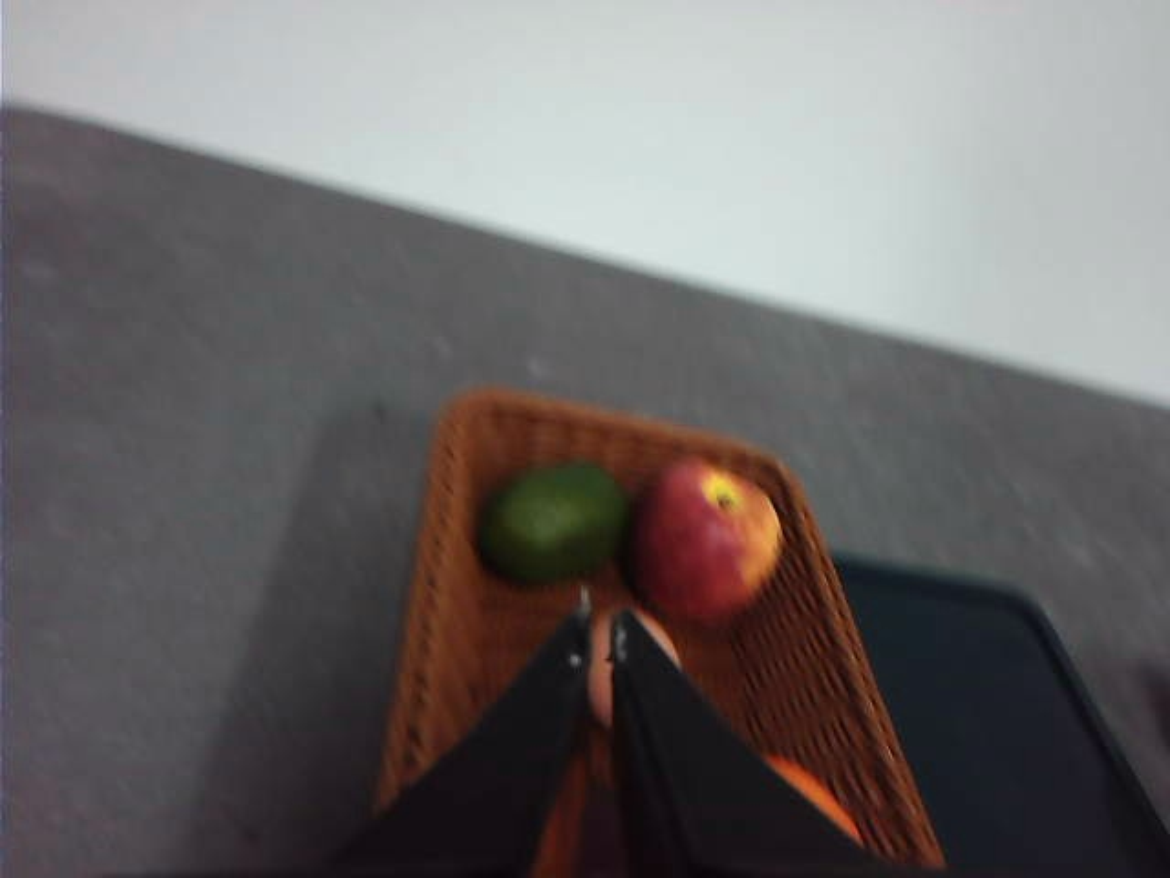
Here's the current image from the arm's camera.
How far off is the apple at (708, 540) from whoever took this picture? Approx. 37.6 centimetres.
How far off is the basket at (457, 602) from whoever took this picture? Approx. 33.8 centimetres.
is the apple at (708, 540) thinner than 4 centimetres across No.
